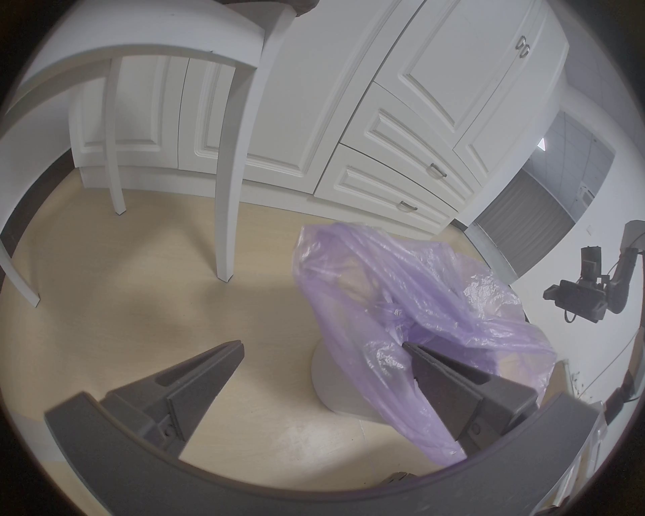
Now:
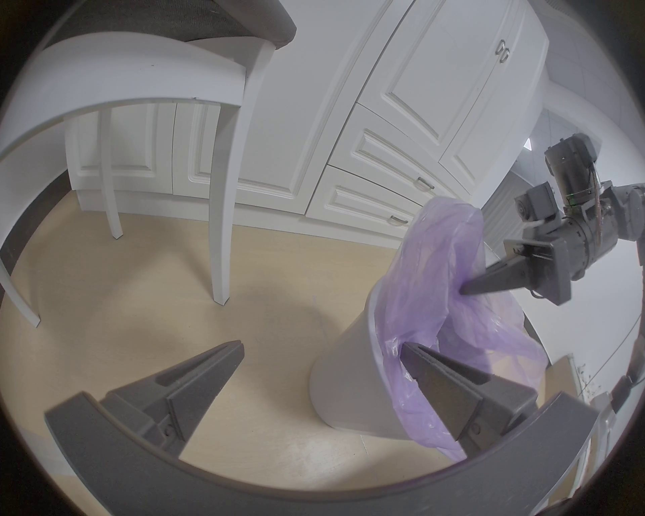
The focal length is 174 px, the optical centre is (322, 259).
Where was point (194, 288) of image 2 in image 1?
[198, 264]
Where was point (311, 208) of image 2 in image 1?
[320, 188]
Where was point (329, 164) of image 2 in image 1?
[341, 143]
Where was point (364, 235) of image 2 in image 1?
[372, 219]
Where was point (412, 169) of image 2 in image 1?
[425, 154]
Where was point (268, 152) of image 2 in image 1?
[279, 127]
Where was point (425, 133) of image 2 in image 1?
[441, 118]
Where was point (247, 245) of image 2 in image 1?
[253, 223]
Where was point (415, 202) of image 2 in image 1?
[426, 189]
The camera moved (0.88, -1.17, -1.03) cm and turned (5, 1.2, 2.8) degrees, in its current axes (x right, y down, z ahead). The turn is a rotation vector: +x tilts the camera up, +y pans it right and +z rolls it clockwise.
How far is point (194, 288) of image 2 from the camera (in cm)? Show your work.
Same point in image 1: (198, 264)
Lens distortion: too large to triangulate
Estimated depth ≈ 32.8 cm
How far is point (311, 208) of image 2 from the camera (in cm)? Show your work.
Same point in image 1: (320, 188)
Lens distortion: small
Without the rotation = (320, 188) rotated by (-5, -1.2, -2.8) degrees = (313, 205)
Parallax in y = 205 − 208 = -3 px, too small to triangulate
Estimated depth ≈ 54.9 cm
